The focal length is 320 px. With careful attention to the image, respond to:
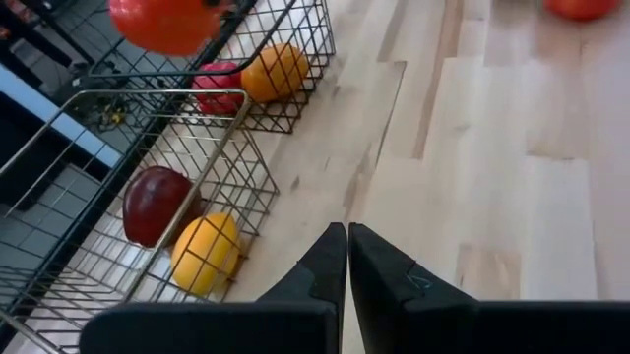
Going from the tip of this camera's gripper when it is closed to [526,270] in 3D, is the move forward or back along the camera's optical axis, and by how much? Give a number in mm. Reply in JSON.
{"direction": "forward", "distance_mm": 122}

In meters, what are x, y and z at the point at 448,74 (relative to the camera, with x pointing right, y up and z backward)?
(0.151, 0.123, -0.368)

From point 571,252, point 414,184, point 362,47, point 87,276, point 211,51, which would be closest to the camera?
point 571,252

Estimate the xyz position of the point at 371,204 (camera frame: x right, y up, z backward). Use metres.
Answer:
(0.051, -0.023, -0.306)

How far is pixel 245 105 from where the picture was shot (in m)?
0.259

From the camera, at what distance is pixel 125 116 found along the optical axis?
7.718 feet

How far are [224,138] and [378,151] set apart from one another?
166mm

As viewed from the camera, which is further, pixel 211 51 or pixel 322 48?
pixel 211 51

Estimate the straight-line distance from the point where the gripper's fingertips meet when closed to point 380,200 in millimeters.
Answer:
202

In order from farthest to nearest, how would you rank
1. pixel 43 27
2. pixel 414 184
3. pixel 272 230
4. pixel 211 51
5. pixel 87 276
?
1. pixel 43 27
2. pixel 211 51
3. pixel 87 276
4. pixel 272 230
5. pixel 414 184

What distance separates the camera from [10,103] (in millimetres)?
1277

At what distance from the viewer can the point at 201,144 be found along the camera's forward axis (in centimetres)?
45.4

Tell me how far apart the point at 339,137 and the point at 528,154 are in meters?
0.187

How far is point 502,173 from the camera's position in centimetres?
27.9

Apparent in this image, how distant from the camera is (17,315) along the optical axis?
370mm

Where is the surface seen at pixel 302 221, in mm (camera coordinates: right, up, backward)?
(-15, -42, -322)

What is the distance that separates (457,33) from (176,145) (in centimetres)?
41.6

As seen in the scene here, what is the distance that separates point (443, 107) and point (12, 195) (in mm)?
2712

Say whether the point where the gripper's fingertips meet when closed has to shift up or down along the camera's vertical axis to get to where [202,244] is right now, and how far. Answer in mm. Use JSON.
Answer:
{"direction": "down", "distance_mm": 38}

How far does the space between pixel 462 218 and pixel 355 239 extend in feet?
0.688

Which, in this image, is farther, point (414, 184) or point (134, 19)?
point (414, 184)

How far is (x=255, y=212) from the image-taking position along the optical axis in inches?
13.73

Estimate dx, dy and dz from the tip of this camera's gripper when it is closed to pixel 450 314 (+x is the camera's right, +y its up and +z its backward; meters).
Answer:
(0.007, 0.002, 0.069)

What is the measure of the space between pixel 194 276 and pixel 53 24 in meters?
3.595

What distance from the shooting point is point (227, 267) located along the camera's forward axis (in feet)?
0.954

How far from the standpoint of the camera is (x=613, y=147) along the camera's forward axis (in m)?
0.259

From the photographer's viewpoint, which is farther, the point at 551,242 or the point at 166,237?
the point at 551,242
